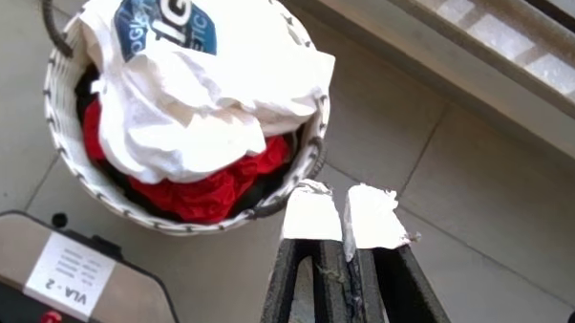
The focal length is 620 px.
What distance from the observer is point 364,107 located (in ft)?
4.267

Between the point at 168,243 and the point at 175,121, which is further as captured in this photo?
the point at 168,243

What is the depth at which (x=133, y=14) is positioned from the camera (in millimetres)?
826

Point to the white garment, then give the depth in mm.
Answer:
[207,100], 782 mm

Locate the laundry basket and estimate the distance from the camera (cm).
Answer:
(58, 119), 87.3 cm

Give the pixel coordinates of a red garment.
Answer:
(198, 190)

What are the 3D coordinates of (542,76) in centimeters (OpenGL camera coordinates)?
(41.7, 13.7, -103.4)

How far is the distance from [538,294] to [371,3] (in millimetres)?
713

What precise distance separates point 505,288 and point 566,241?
0.556 feet

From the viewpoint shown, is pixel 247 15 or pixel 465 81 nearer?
pixel 247 15

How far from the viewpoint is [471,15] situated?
3.379ft

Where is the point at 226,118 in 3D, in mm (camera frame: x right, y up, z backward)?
(-79, 53, -804)

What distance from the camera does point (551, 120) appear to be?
114.0 centimetres

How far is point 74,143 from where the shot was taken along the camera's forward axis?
90.2 cm

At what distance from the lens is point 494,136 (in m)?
1.325

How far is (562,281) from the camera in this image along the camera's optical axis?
132.0cm

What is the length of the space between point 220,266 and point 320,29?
0.525m

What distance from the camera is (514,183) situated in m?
1.322

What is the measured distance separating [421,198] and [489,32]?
39.6 centimetres
